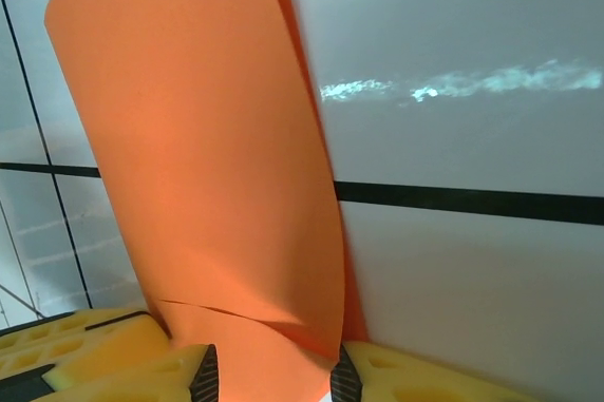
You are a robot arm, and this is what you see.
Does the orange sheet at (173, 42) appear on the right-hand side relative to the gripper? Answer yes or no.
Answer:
No.
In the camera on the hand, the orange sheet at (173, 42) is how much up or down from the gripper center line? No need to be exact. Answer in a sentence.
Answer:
Shift 64 millimetres up to line up.
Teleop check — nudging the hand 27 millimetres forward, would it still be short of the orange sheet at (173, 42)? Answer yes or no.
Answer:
Yes.
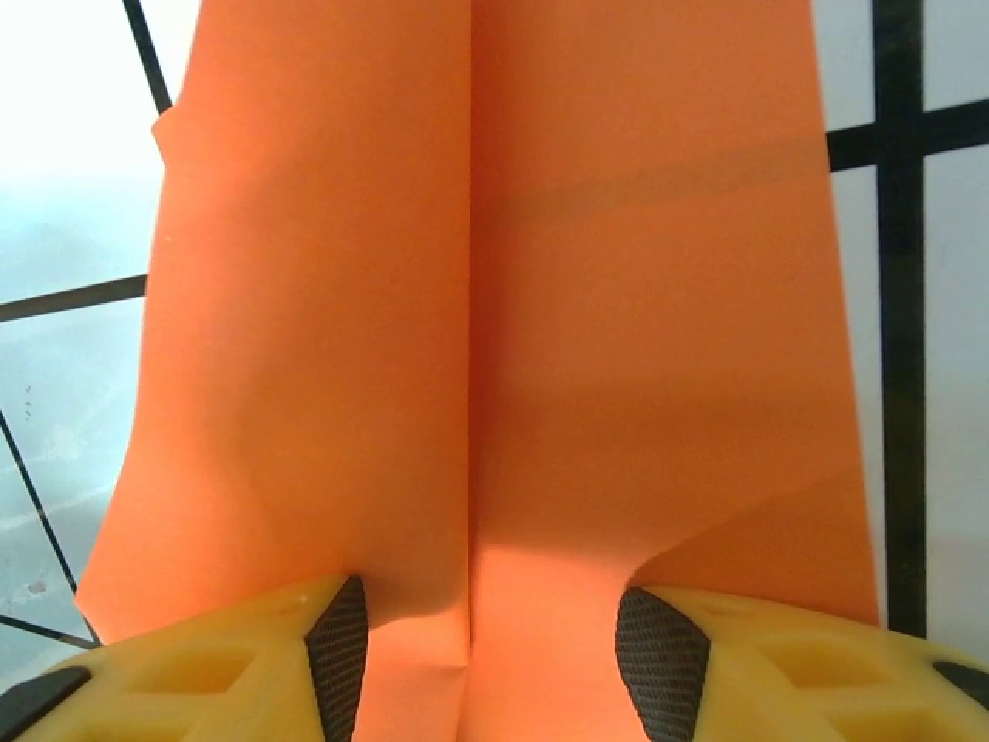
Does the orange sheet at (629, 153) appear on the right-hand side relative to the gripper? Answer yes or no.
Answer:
Yes.
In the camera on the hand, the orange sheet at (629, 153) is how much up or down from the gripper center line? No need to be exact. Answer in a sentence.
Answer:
Shift 65 millimetres up to line up.
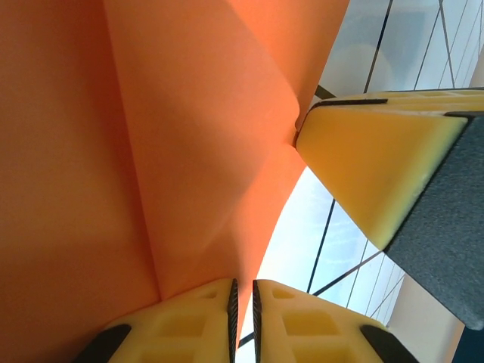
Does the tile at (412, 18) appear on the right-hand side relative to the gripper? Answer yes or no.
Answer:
Yes.
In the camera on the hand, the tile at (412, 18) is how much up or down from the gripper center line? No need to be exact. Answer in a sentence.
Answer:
Shift 82 millimetres up to line up.
